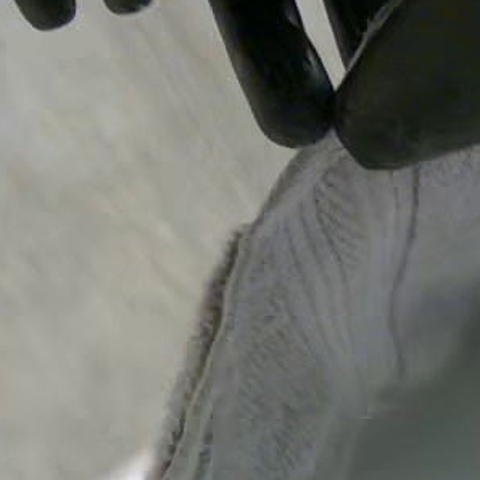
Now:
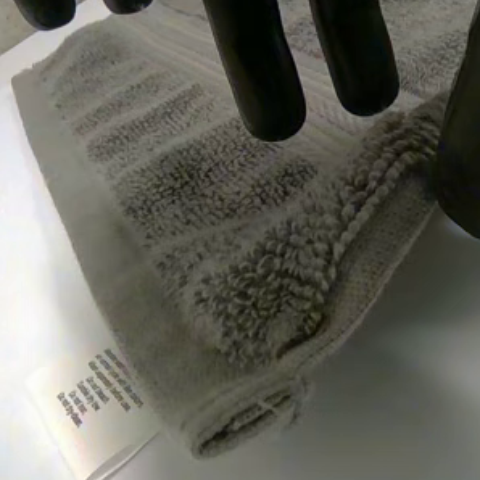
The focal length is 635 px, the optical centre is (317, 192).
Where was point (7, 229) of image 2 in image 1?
out of view
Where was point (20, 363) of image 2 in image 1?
out of view
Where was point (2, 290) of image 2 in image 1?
out of view
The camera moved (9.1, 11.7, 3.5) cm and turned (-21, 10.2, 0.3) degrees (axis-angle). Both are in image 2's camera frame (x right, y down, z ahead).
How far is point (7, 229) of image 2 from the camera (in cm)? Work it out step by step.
In image 1: out of view, so can't triangulate
Depth ≈ 23.8 cm
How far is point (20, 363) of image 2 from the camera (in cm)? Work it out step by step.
In image 1: out of view, so can't triangulate
Depth ≈ 17.2 cm
